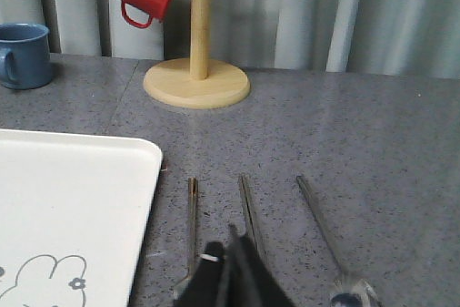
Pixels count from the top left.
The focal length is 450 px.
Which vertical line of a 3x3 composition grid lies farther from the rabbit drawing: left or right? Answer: Right.
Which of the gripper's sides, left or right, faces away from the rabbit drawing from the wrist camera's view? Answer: Right.
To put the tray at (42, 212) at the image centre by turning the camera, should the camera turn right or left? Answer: Left.
